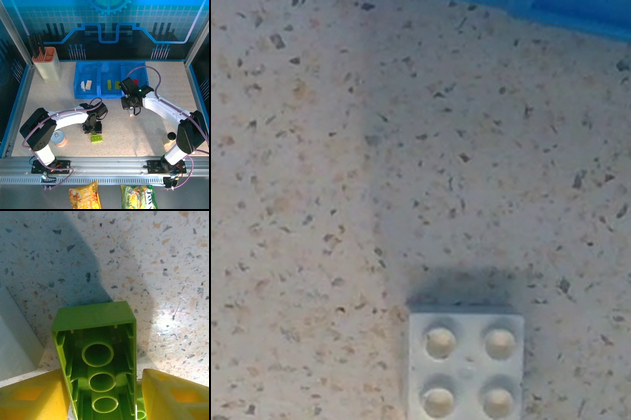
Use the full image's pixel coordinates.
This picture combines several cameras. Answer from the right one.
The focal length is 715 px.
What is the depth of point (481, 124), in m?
0.211
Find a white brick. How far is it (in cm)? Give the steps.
Position in the image: (464, 369)
Endpoints: (406, 367), (522, 367)
Size in the image = 522 - 406 = 116 px
Actual size ~ 3.2 cm
Distance = focal length * actual size / size in the image = 715 * 3.2 / 116 = 19.7 cm
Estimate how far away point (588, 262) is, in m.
0.213
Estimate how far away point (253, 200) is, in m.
0.211
